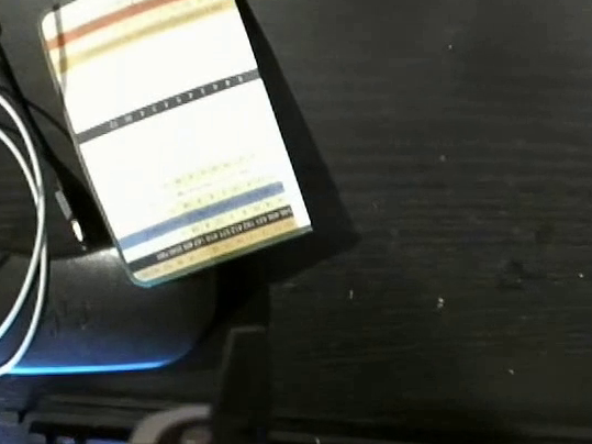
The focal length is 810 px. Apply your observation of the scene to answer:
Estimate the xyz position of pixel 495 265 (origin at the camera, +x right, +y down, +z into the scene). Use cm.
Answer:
(10.6, 2.3, 42.2)

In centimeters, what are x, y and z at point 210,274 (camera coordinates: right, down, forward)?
(-4.4, 2.8, 42.4)

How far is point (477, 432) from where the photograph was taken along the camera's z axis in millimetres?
443

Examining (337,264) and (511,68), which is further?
(337,264)

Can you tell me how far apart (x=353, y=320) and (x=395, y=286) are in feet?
0.104

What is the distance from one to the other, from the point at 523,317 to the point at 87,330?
9.25 inches

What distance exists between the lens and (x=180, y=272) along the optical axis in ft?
1.341

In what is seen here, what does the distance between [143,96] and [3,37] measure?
0.104 m

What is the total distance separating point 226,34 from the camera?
415 mm

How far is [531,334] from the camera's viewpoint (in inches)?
16.72

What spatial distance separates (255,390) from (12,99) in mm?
377

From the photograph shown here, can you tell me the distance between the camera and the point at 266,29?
16.83 inches

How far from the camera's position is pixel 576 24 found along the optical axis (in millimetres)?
390

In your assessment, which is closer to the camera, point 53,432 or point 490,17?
point 490,17

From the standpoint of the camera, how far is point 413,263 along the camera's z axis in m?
0.433

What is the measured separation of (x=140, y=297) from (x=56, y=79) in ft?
0.390

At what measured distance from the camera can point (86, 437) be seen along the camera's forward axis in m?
0.477

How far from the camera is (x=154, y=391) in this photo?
19.02 inches

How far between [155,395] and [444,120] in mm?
234

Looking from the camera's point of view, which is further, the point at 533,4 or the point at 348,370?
the point at 348,370

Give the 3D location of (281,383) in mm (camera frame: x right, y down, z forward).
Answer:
(-8, 94, 466)
